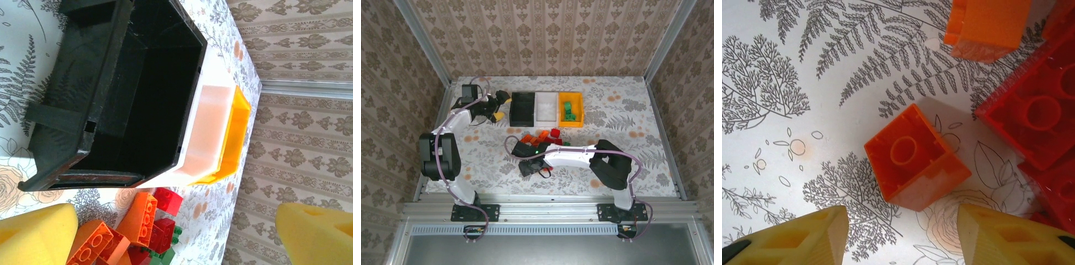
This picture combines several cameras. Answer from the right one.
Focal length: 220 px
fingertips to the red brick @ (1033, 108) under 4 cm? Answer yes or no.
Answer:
no
